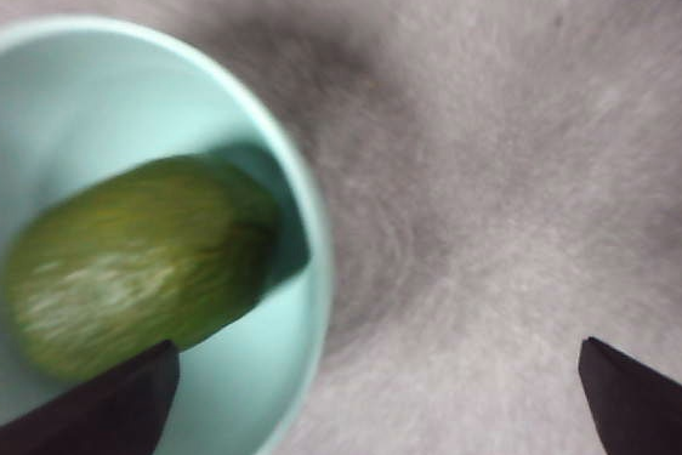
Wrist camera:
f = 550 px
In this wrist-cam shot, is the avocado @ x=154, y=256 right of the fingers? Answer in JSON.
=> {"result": false}
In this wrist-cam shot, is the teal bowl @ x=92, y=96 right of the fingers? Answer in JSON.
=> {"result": false}
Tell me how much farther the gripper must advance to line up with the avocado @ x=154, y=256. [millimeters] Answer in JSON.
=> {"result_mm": 13}
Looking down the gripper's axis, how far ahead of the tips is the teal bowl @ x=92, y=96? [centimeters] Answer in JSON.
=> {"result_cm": 5.1}
